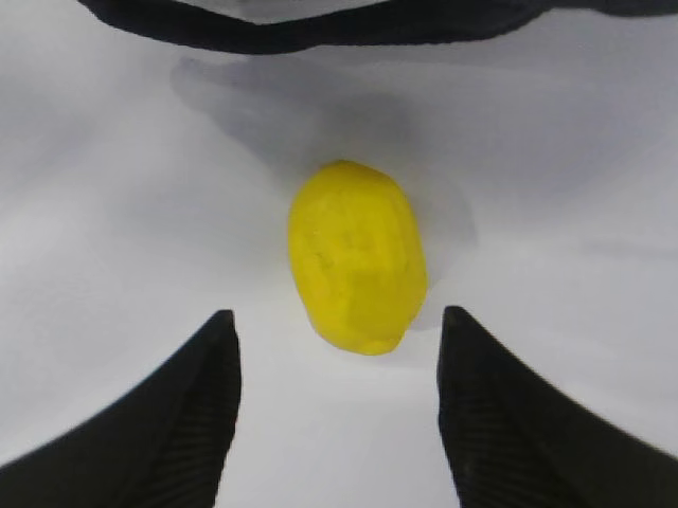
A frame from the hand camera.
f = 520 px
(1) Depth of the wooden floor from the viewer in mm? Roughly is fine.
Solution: I don't see the wooden floor anywhere in the frame.
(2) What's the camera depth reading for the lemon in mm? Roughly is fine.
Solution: Around 166 mm.
